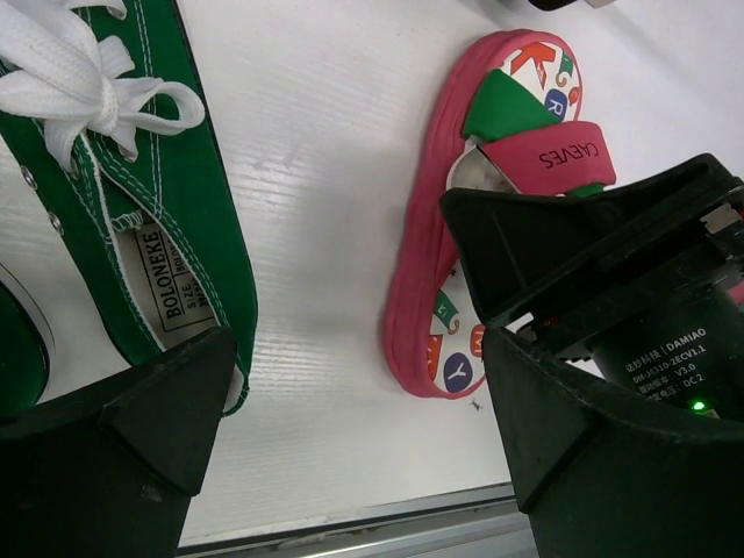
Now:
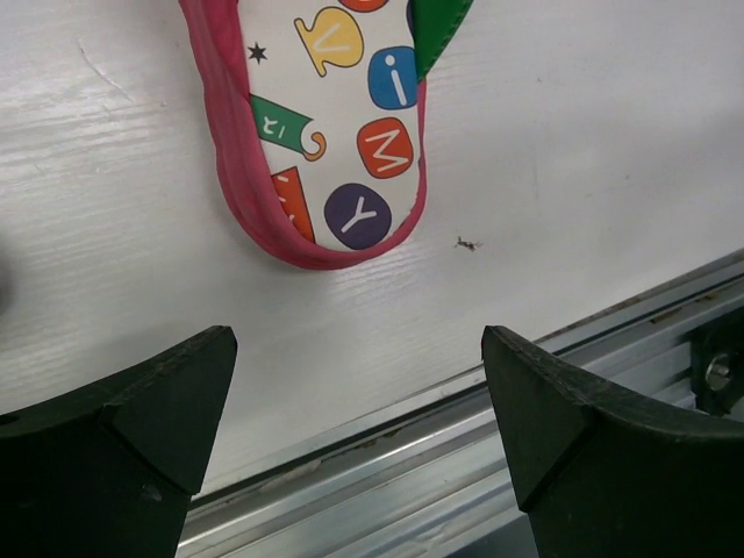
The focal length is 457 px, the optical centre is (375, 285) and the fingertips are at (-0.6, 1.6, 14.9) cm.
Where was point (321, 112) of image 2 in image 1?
[463, 310]
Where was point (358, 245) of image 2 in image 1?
[450, 389]
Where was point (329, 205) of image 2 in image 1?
[448, 361]
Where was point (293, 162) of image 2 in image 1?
[442, 331]
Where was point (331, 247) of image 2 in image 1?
[439, 386]
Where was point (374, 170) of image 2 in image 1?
[473, 350]
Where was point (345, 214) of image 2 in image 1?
[452, 369]
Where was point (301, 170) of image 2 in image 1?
[444, 337]
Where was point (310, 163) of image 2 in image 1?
[449, 335]
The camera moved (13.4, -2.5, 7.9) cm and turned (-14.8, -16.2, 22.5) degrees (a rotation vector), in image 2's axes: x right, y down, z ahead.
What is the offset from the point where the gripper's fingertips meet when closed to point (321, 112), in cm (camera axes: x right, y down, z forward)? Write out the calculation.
Same point in image 1: (463, 310)
Lens distortion: small
With the camera's turn undone = (463, 310) rotated by (14.8, 16.2, -22.5) degrees = (590, 121)
Shift in x = 590 − 321 = 269 px
Pixels from centre = 590 − 375 = 215 px
Depth = (focal length × move right − pixels from centre × move ahead) / shift = (457 × 13.4 − 215 × 7.9) / 269 = (6123.8 − 1698.5) / 269 = 4425.3 / 269 = 16.5 cm
Right of the camera = (x − centre x) × depth / focal length = (321 − 375) × 16.5 / 457 = -1.9 cm
Down from the camera = (y − centre y) × depth / focal length = (112 − 285) × 16.5 / 457 = -6.2 cm
From the fingertips = (right, down, depth) − fingertips = (-1.9, -6.2, 16.5) − (-0.6, 1.6, 14.9) = (-1.3, -7.8, 1.6) cm
If I closed now, would that point be between the fingertips? no
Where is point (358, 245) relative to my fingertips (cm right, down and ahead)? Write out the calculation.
Same point in image 1: (450, 389)
Lens distortion: small
With the camera's turn undone = (450, 389) rotated by (14.8, 16.2, -22.5) degrees = (602, 209)
Shift in x = 602 − 358 = 244 px
Pixels from centre = 602 − 375 = 227 px
Depth = (focal length × move right − pixels from centre × move ahead) / shift = (457 × 13.4 − 227 × 7.9) / 244 = (6123.8 − 1793.3) / 244 = 4330.5 / 244 = 17.7 cm
Right of the camera = (x − centre x) × depth / focal length = (358 − 375) × 17.7 / 457 = -0.7 cm
Down from the camera = (y − centre y) × depth / focal length = (245 − 285) × 17.7 / 457 = -1.5 cm
From the fingertips = (right, down, depth) − fingertips = (-0.7, -1.5, 17.7) − (-0.6, 1.6, 14.9) = (-0.1, -3.1, 2.8) cm
If I closed now, would that point be between the fingertips? no
